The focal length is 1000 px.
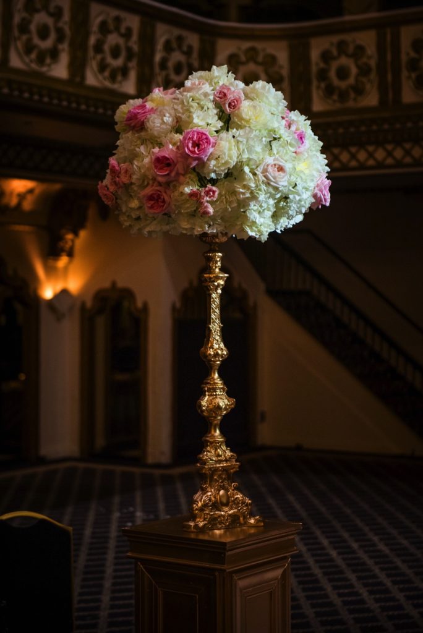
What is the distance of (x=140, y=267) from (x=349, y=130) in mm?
2998

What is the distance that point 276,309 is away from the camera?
43.3 feet

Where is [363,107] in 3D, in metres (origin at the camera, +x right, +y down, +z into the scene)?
(1.58, -2.18, 10.44)

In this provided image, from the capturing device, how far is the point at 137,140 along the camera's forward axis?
3.72 meters

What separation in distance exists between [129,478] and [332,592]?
5065 millimetres

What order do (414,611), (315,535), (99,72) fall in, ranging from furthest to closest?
1. (99,72)
2. (315,535)
3. (414,611)

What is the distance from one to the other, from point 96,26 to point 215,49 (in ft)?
5.14

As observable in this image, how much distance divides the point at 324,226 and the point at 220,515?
10233 millimetres

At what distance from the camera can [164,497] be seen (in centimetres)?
979

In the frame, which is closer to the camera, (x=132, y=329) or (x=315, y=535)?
(x=315, y=535)

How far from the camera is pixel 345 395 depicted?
41.8 feet

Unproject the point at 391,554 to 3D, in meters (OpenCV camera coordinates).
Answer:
(1.32, 1.75, 7.34)

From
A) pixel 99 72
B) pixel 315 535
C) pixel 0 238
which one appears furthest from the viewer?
pixel 0 238

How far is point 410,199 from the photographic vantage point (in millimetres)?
13109

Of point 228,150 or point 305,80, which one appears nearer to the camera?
point 228,150

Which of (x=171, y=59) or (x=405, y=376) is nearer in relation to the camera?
(x=171, y=59)

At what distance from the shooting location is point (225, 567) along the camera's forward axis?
3.42m

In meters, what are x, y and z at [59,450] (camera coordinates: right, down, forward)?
(-1.86, 1.63, 12.20)

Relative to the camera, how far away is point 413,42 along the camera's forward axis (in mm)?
10281

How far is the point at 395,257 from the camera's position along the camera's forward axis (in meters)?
13.3

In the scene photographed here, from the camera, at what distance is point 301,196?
149 inches

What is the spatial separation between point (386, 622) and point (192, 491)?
466 cm

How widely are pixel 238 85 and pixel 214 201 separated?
0.47 metres
